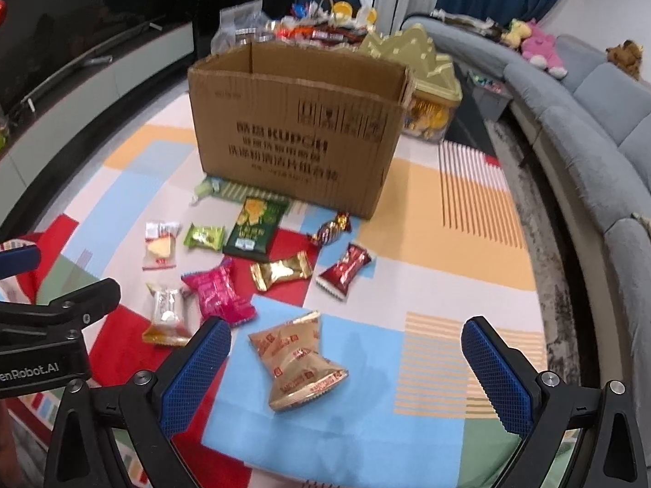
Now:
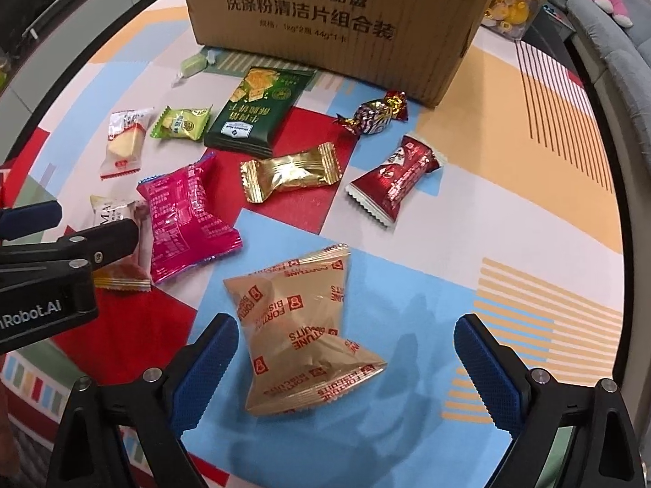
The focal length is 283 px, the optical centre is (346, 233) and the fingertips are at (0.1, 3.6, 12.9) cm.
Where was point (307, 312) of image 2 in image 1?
[301, 342]
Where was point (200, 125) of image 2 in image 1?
[218, 239]
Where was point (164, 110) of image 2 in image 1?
[190, 226]
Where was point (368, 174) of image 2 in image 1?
[328, 270]
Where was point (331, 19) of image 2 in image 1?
[299, 168]
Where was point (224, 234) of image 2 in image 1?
[246, 308]
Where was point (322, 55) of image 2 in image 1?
[294, 189]
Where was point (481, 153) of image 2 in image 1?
[403, 246]
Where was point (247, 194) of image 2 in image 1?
[256, 285]
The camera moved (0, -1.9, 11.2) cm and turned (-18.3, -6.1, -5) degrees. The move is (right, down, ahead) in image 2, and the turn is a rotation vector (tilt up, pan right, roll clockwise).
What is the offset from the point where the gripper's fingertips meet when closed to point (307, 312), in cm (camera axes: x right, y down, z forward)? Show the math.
Same point in image 1: (301, 342)
Lens distortion: too large to triangulate
Depth by eye ~ 11.1 cm
Right of the camera = (x - centre x) * depth / focal length = (307 - 346) * 11.1 / 283 = -1.5 cm
Down from the camera = (y - centre y) * depth / focal length = (312 - 233) * 11.1 / 283 = 3.1 cm
From the fingertips = (right, down, depth) - fingertips = (-1.5, 3.1, 11.1) - (0.1, 3.6, 12.9) = (-1.6, -0.5, -1.8) cm
Between the fingers? yes
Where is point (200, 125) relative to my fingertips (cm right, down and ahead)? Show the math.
Same point in image 1: (218, 239)
Lens distortion: too large to triangulate
Depth by eye ~ 17.1 cm
Right of the camera ~ -10.3 cm
Down from the camera ~ -7.7 cm
From the fingertips = (right, down, depth) - fingertips = (-10.3, -7.7, 17.1) - (0.1, 3.6, 12.9) = (-10.4, -11.3, 4.2) cm
Between the fingers? no
